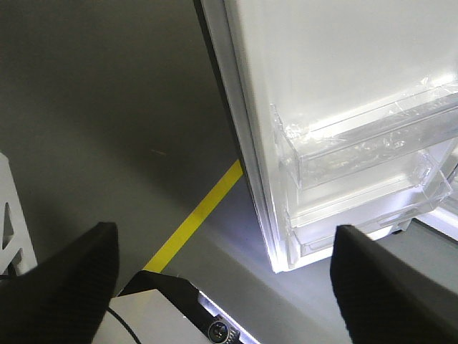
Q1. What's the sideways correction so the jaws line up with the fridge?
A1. 0.135 m right

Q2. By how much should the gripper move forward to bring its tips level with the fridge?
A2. 0.319 m

